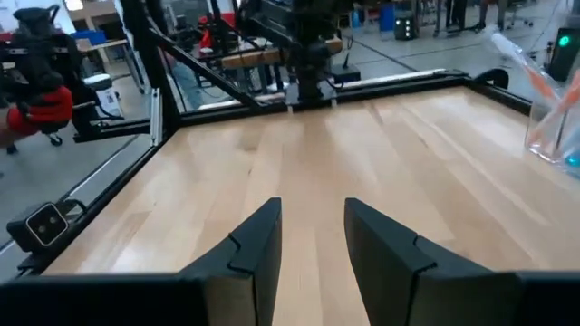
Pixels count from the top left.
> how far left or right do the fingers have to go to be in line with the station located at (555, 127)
33 centimetres right.
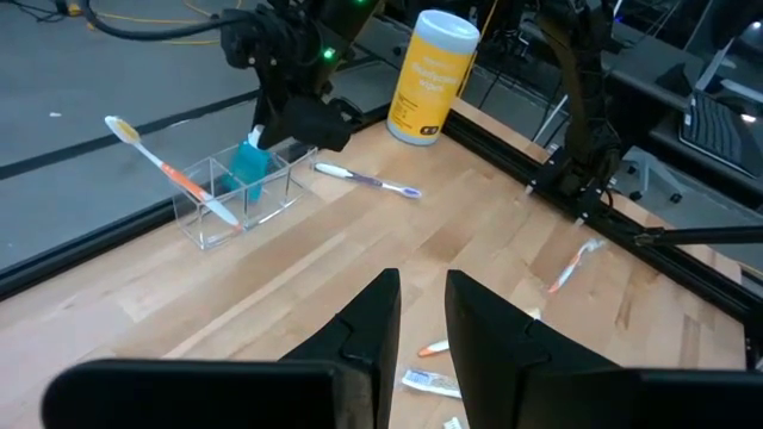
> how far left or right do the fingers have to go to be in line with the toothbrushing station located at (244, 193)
18 centimetres left.
